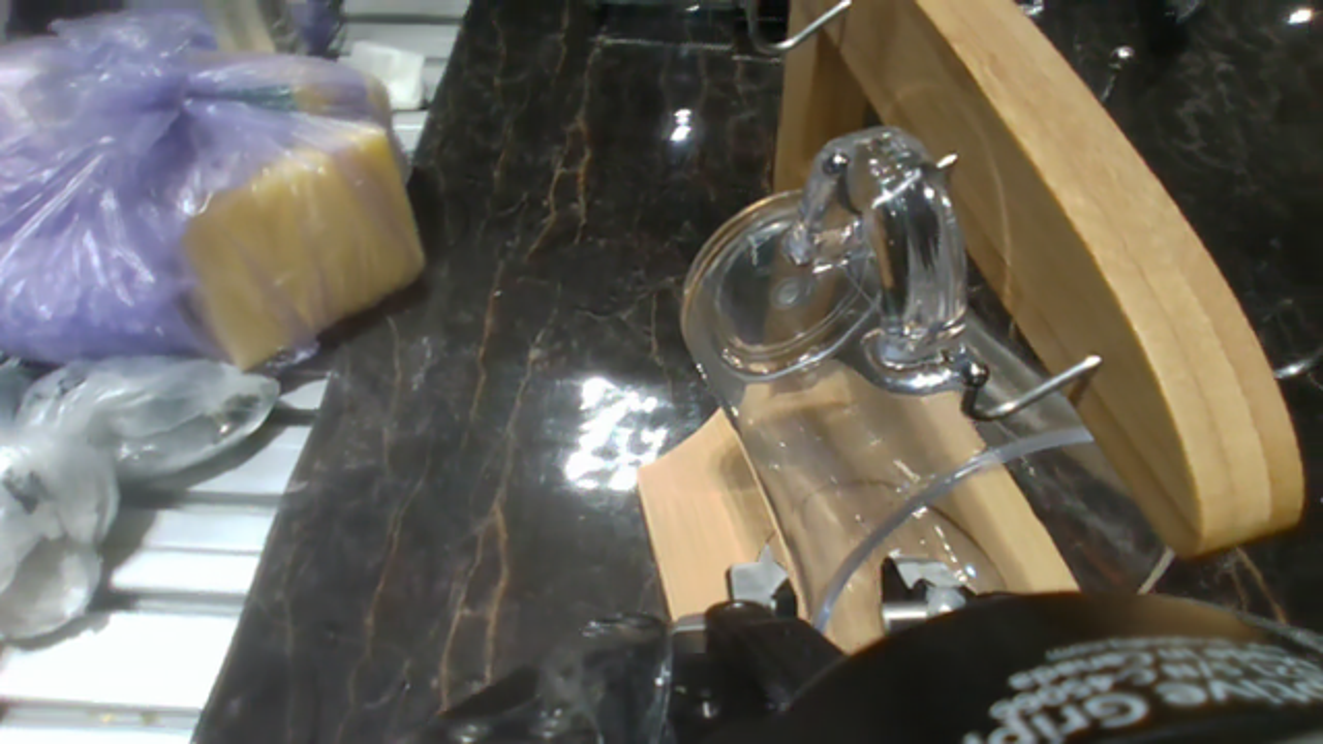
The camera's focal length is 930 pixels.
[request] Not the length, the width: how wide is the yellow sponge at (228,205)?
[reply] To grasp the yellow sponge at (228,205), the gripper must open about 7.5cm.
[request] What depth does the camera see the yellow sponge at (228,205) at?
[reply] Measured from the camera, the yellow sponge at (228,205) is 36.4cm away.
